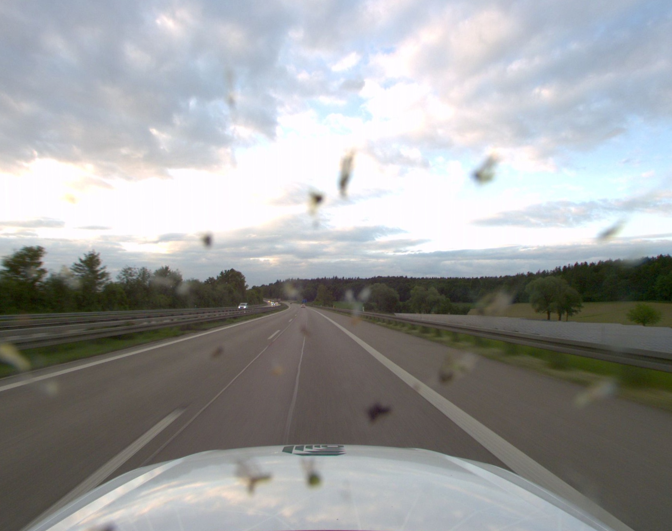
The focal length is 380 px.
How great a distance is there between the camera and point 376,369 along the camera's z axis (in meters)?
8.56

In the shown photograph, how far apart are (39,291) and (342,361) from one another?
131 feet

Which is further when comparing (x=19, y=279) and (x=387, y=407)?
(x=19, y=279)

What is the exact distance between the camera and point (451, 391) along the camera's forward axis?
6.31 meters

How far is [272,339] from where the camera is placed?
52.5ft

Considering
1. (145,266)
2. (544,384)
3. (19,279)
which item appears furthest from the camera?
(145,266)

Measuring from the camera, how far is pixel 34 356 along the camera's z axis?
976cm

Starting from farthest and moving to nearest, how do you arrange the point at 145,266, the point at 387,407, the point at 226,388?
the point at 145,266, the point at 226,388, the point at 387,407

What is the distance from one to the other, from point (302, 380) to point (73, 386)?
432 cm

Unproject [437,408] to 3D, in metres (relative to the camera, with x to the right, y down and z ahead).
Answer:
(1.45, 2.03, 5.38)

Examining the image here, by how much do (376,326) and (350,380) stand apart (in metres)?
17.6

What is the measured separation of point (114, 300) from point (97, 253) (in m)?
6.67

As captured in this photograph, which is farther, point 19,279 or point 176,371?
point 19,279

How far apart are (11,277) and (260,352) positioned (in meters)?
36.1

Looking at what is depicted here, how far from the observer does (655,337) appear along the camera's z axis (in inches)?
2681

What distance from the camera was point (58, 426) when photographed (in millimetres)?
4316

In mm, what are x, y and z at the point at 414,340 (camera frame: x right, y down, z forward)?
(3052, 2973, 14966)

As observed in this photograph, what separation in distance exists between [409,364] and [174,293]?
242 ft

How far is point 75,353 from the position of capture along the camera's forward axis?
10.5m

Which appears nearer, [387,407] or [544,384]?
[387,407]

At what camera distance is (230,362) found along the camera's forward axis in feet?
31.0

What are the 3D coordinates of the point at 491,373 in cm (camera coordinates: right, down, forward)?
(324, 225, 799)

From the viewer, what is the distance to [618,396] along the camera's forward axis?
6.07 m
